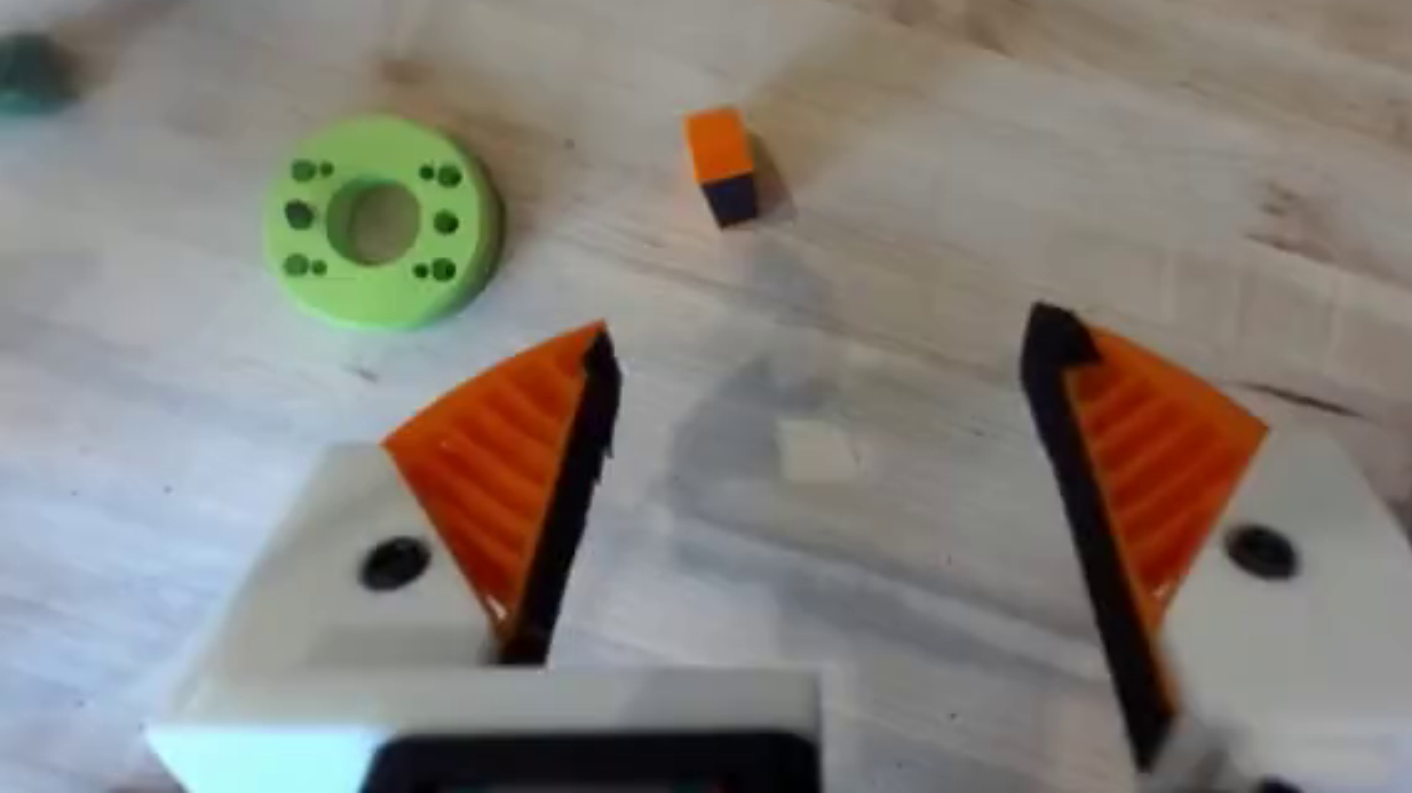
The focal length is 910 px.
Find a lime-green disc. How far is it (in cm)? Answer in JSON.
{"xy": [377, 152], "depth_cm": 37.6}
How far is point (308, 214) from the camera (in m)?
0.379
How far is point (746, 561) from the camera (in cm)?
37.6
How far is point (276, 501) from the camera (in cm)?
37.4
